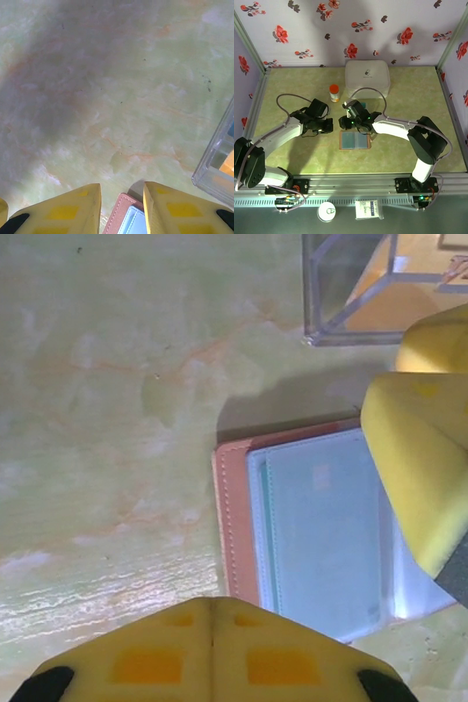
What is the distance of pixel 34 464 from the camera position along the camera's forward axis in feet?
0.500

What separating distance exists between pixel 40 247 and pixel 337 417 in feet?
0.436

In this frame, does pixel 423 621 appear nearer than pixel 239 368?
No

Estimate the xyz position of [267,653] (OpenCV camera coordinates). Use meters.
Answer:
(0.005, 0.029, 0.072)

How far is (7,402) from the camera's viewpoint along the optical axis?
0.478ft

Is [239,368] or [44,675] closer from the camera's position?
[44,675]

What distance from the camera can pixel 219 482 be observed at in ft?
0.577

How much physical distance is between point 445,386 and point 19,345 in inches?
4.98

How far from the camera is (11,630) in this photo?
0.521ft

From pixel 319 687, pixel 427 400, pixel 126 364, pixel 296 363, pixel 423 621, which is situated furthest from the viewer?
pixel 423 621

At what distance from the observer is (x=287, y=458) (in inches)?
7.13

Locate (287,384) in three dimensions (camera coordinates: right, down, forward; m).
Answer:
(0.022, -0.035, 0.188)

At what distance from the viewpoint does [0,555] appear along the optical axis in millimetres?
153

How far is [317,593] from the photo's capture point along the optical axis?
198 millimetres

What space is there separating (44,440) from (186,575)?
76mm

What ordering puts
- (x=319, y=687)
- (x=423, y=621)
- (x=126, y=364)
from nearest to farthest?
(x=319, y=687)
(x=126, y=364)
(x=423, y=621)

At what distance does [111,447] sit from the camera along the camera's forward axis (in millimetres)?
162

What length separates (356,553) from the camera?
0.667 ft

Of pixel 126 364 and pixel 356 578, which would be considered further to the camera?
pixel 356 578

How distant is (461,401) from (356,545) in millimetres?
126

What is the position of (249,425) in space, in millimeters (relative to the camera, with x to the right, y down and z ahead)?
(6, -17, 184)

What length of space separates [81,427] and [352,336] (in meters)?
0.119
